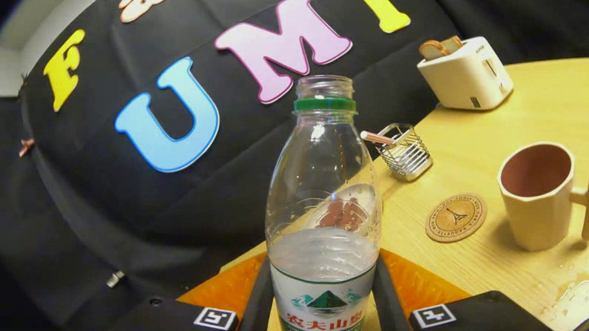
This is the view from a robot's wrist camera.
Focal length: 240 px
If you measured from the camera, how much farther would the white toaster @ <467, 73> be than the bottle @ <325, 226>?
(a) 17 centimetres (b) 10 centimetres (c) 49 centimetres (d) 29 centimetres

d

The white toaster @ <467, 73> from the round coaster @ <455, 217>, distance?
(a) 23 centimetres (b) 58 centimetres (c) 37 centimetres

c

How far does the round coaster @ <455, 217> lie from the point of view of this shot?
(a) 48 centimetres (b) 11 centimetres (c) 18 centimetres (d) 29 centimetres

d

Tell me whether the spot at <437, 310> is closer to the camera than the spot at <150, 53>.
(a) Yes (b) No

a

